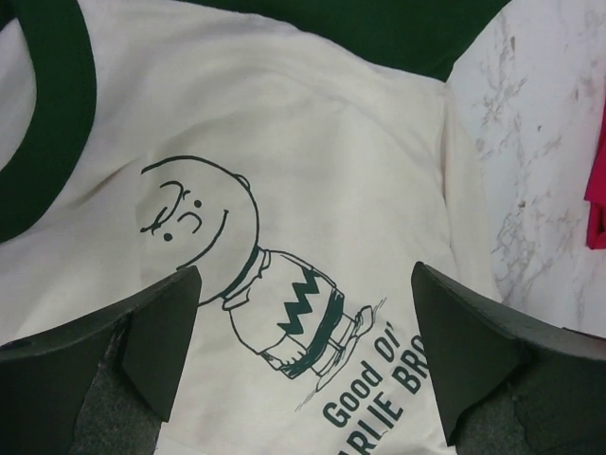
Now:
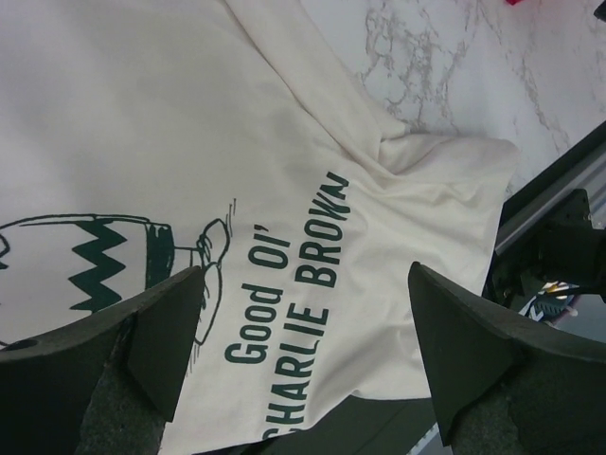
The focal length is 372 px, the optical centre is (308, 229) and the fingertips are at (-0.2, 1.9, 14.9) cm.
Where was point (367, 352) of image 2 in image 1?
out of view
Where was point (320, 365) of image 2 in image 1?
[377, 452]
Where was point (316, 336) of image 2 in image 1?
[387, 427]
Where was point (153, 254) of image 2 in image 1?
[330, 311]
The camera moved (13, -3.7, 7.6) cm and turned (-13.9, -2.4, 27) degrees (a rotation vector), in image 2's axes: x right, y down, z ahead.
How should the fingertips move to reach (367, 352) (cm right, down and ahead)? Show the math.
Same point in image 1: out of view, so can't triangulate
Depth by eye ≈ 30.1 cm
Right of the camera = (x - centre x) × depth / focal length = (367 - 308) × 30.1 / 372 = 4.8 cm
Down from the camera = (y - centre y) × depth / focal length = (352 - 229) × 30.1 / 372 = 10.0 cm
From the fingertips = (right, down, depth) - fingertips = (4.8, 10.0, 30.1) - (-0.2, 1.9, 14.9) = (5.0, 8.1, 15.2) cm
Between the fingers? no
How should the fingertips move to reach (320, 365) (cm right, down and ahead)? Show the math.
Same point in image 1: (377, 452)
Lens distortion: small
Without the rotation = (377, 452) rotated by (13.9, 2.4, -27) degrees = (453, 295)
Shift in x = 453 - 320 = 133 px
Pixels from centre = 453 - 308 = 145 px
Depth = (focal length × move right - pixels from centre × move ahead) / shift = (372 × 13 - 145 × 7.6) / 133 = (4836 - 1102) / 133 = 3734 / 133 = 28.1 cm
Right of the camera = (x - centre x) × depth / focal length = (320 - 308) × 28.1 / 372 = 0.9 cm
Down from the camera = (y - centre y) × depth / focal length = (365 - 229) × 28.1 / 372 = 10.3 cm
From the fingertips = (right, down, depth) - fingertips = (0.9, 10.3, 28.1) - (-0.2, 1.9, 14.9) = (1.1, 8.4, 13.2) cm
Between the fingers? no
